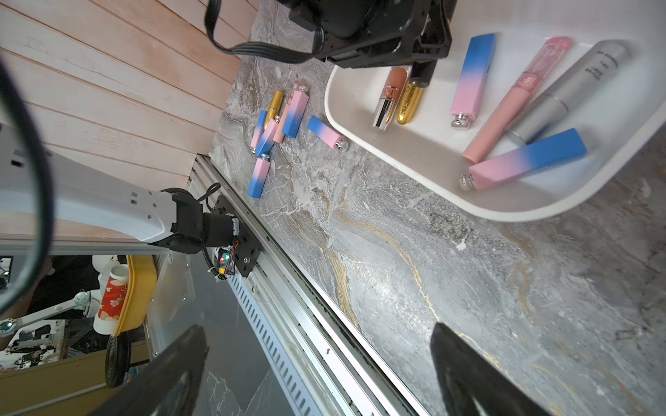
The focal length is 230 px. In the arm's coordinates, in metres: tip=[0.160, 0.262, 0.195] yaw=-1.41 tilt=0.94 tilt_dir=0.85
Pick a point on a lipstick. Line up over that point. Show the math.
Lipstick: pixel (549, 57)
Where the gripper would land: (444, 292)
Gap right in the image ≈ 0.100 m
Gap up in the image ≈ 0.179 m
Image right, in the arm's axes = (cos(yaw), sin(yaw)) = (cos(-1.41), sin(-1.41)) = (0.160, -0.987)
Image up, in the arm's axes = (-sin(yaw), cos(yaw)) = (0.987, 0.160)
Move = gap right × image right + gap up × image up = 0.100 × (0.160, -0.987) + 0.179 × (0.987, 0.160) = (0.193, -0.070) m
Goal = tip + move = (0.160, 0.262) + (0.193, -0.070) = (0.353, 0.192) m
Length of the move = √(0.193² + (-0.070)²) = 0.205 m
Lined up already (within 0.02 m)? 0.205 ≥ 0.02, so no
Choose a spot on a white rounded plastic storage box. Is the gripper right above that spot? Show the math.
White rounded plastic storage box: pixel (528, 23)
Where the gripper would land: (444, 292)
Gap right in the image ≈ 0.094 m
Gap up in the image ≈ 0.226 m
Image right, in the arm's axes = (cos(yaw), sin(yaw)) = (cos(-1.41), sin(-1.41)) = (0.160, -0.987)
Image up, in the arm's axes = (-sin(yaw), cos(yaw)) = (0.987, 0.160)
Move = gap right × image right + gap up × image up = 0.094 × (0.160, -0.987) + 0.226 × (0.987, 0.160) = (0.238, -0.057) m
Goal = tip + move = (0.160, 0.262) + (0.238, -0.057) = (0.398, 0.205) m
Length of the move = √(0.238² + (-0.057)²) = 0.245 m
Lined up (within 0.02 m)? 0.245 ≥ 0.02, so no
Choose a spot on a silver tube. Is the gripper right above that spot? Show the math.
Silver tube: pixel (577, 88)
Where the gripper would land: (444, 292)
Gap right in the image ≈ 0.110 m
Gap up in the image ≈ 0.145 m
Image right, in the arm's axes = (cos(yaw), sin(yaw)) = (cos(-1.41), sin(-1.41)) = (0.160, -0.987)
Image up, in the arm's axes = (-sin(yaw), cos(yaw)) = (0.987, 0.160)
Move = gap right × image right + gap up × image up = 0.110 × (0.160, -0.987) + 0.145 × (0.987, 0.160) = (0.161, -0.085) m
Goal = tip + move = (0.160, 0.262) + (0.161, -0.085) = (0.321, 0.177) m
Length of the move = √(0.161² + (-0.085)²) = 0.182 m
Lined up (within 0.02 m)? 0.182 ≥ 0.02, so no
